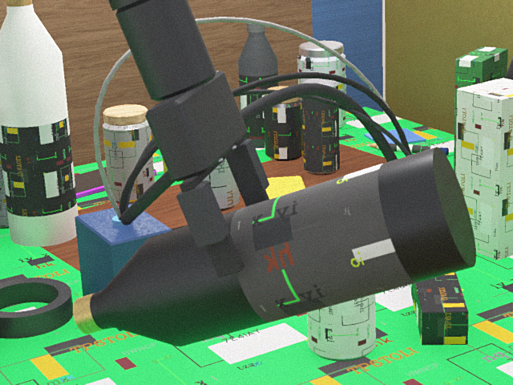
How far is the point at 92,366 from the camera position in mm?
1066

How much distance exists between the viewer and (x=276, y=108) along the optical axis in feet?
5.386

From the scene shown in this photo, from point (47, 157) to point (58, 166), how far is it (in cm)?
1.9

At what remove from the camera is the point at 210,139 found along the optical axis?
77.5 centimetres

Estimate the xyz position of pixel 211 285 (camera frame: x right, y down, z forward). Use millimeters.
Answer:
(-33, 67, 792)

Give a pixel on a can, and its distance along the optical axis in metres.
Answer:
[321,134], 1.575 metres

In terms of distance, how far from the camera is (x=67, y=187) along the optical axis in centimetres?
137.6

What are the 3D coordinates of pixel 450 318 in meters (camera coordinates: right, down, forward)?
(0.188, 0.122, 1.067)

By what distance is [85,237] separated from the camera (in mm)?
1169

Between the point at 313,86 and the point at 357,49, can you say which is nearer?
the point at 313,86

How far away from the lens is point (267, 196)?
2.827ft

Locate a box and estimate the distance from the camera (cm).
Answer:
[487,163], 124.8 cm

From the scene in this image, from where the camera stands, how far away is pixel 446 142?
1731 mm

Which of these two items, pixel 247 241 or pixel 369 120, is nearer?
pixel 247 241

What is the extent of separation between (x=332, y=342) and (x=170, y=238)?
0.281 meters

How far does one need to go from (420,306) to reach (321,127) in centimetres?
53.6

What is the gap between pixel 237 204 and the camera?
1.493 metres

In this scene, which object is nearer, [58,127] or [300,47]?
[58,127]
